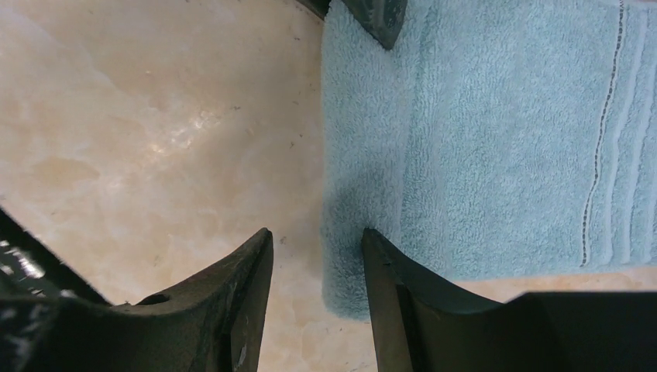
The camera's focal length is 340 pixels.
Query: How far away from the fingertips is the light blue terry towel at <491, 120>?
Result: 4.1 inches.
